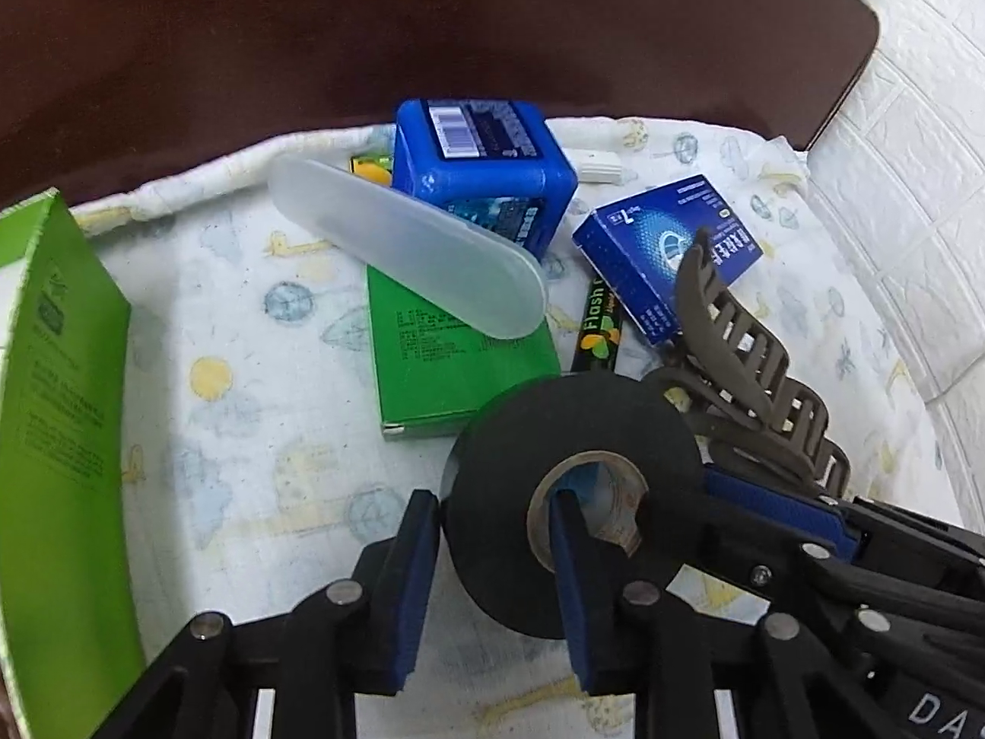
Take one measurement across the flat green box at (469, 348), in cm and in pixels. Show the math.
True span ≈ 5.9 cm
Endpoints: (373, 352), (554, 346)
Span in pixels = √((554 - 373)² + (352 - 346)²) = 181 px
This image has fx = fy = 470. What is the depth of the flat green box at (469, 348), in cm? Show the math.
Distance from the camera = focal length · true span / span in pixels = 470 · 5.9 / 181 = 15.3 cm
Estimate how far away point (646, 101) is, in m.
0.215
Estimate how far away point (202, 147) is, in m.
0.147
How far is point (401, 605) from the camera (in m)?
0.073
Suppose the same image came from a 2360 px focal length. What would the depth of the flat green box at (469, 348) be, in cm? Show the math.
Distance from the camera = focal length · true span / span in pixels = 2360 · 5.9 / 181 = 76.9 cm
